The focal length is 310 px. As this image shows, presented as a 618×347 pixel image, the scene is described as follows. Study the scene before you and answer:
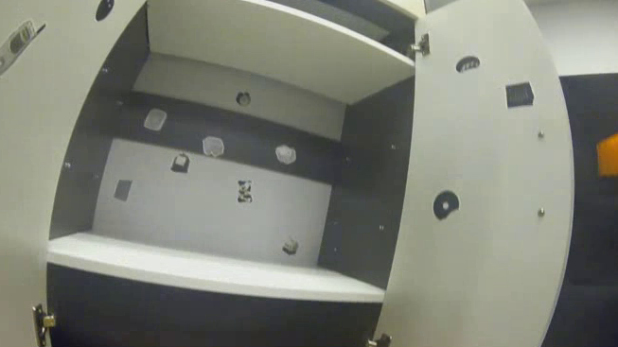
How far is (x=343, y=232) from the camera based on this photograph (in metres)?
0.589

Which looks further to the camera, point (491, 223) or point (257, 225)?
point (257, 225)

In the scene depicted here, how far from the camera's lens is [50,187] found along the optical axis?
0.224m

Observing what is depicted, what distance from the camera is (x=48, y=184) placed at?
0.218m

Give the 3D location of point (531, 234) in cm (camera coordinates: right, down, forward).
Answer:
(22.4, 5.8, 23.8)

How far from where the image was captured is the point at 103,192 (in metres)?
0.485

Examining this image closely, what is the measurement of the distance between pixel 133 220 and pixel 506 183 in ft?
1.986

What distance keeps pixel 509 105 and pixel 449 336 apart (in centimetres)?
31.9

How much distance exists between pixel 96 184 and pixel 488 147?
2.008 feet

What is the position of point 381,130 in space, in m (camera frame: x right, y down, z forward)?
(0.138, -0.095, 0.561)

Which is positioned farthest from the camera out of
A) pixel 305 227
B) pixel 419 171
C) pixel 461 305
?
pixel 305 227

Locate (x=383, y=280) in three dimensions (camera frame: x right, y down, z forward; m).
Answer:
(0.118, 0.183, 0.429)

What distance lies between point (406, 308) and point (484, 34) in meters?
0.469

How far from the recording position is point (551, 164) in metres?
0.238

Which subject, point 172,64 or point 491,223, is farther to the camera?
point 172,64

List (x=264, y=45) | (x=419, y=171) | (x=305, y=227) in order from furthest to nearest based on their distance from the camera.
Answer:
(x=305, y=227), (x=264, y=45), (x=419, y=171)

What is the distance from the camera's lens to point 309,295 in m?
0.348

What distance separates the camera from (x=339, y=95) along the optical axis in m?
0.684

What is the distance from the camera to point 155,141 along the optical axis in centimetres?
53.9

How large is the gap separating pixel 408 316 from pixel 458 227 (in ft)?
0.487

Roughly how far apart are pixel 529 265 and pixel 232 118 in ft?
1.902

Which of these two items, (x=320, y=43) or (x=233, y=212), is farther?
(x=233, y=212)

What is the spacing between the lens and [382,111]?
578mm
